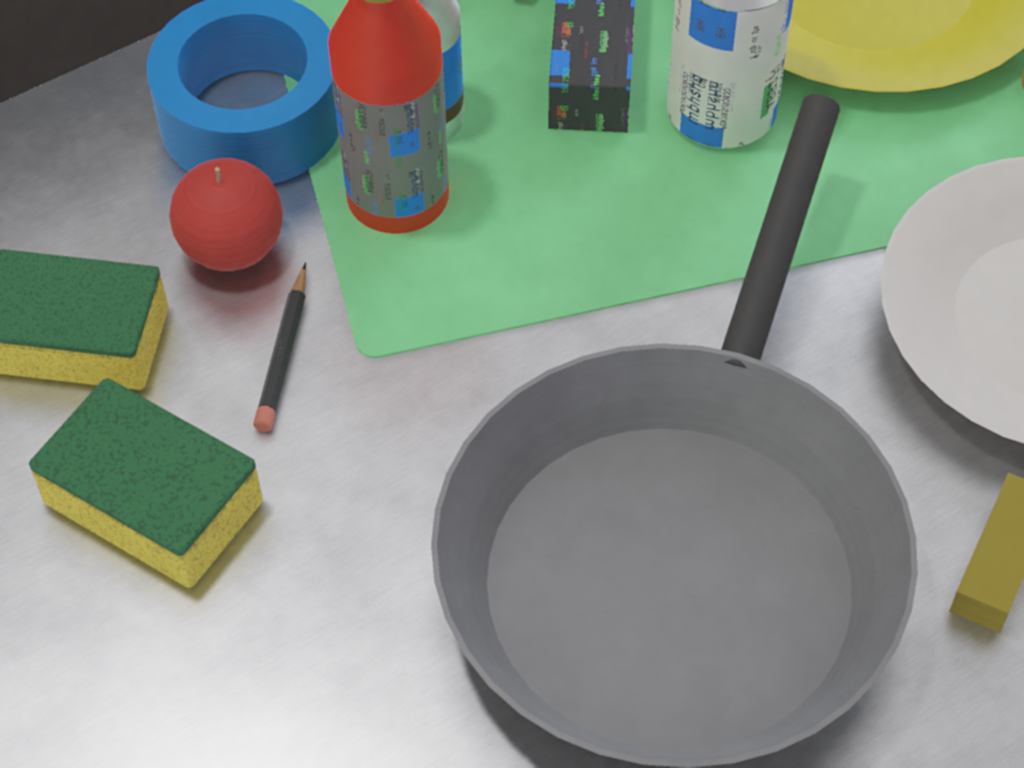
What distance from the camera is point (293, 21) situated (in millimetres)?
1191

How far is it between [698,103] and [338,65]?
0.736 ft

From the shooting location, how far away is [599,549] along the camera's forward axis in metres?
1.040

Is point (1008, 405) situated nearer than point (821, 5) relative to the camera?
Yes

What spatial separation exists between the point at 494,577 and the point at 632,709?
3.96 inches

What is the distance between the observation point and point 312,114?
115.8 centimetres

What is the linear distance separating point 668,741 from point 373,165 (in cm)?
35.8

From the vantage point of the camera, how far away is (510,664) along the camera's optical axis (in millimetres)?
1001

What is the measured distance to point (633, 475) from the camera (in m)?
1.065

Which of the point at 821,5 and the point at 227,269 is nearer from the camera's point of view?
the point at 227,269

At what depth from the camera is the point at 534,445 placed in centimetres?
106.0

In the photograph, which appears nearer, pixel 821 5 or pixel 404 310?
pixel 404 310

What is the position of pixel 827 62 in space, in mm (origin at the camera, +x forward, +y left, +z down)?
(1216, -191, -194)

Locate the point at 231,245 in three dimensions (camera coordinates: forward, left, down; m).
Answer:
(1.110, 0.155, -0.076)

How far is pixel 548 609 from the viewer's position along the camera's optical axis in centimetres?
102.0

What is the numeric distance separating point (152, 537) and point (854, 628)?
13.93 inches

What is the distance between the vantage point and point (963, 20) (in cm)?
124.6
